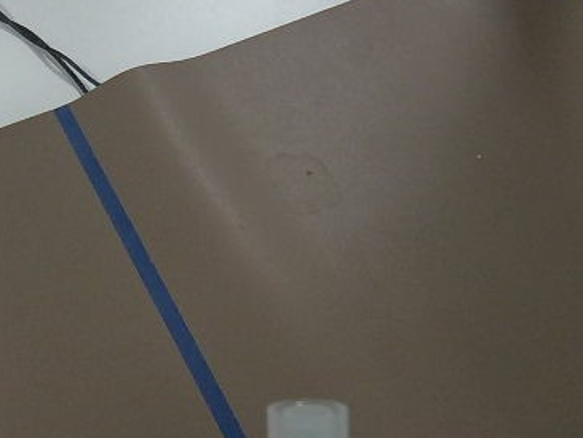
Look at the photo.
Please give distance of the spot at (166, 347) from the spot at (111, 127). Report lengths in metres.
My estimate is 0.15 m.
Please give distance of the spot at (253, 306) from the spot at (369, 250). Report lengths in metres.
My estimate is 0.08 m.
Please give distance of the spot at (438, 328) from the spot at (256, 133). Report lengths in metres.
My estimate is 0.17 m.
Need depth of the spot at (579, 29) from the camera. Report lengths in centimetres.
The spot at (579, 29) sits about 56 cm away.
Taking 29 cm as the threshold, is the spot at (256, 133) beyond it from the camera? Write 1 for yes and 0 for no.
1
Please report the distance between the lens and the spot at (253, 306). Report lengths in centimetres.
Somewhere near 42 cm.
